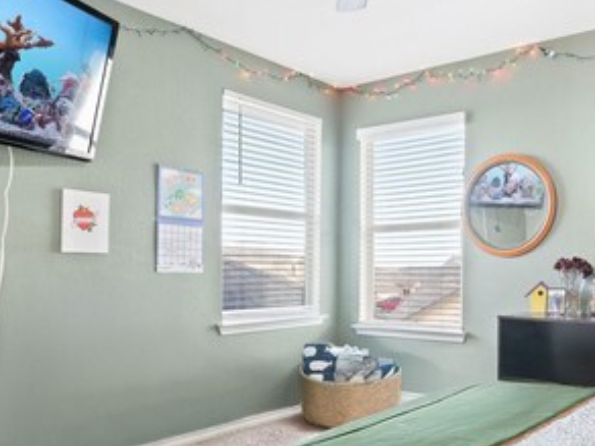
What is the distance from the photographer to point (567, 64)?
3700mm

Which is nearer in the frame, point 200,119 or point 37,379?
point 37,379

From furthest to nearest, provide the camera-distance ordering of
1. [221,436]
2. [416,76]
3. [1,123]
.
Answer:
1. [416,76]
2. [221,436]
3. [1,123]

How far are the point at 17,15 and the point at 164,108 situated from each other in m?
0.96

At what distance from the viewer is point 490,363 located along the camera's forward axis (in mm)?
3910

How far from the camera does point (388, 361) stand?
4.29m

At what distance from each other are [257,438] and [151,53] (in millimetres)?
2331

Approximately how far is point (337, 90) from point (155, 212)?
1.91 metres

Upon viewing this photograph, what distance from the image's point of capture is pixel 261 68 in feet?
14.2

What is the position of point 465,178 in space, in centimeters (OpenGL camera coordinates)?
(118, 31, -412)

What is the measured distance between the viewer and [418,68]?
441 centimetres

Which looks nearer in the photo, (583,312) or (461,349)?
(583,312)

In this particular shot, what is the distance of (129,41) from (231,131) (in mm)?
802

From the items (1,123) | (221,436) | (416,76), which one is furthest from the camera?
(416,76)

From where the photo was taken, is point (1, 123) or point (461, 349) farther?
point (461, 349)

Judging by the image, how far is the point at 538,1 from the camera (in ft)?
10.6

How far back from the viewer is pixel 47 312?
3260 mm

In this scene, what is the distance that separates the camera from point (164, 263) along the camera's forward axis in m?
3.70

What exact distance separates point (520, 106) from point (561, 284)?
1.20 meters

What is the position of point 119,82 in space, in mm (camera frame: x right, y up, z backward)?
(-928, 744, -3587)

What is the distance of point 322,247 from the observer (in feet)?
15.3

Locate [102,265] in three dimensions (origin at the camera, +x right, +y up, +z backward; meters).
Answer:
(-1.01, -0.25, -3.48)

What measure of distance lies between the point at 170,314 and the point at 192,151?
992mm
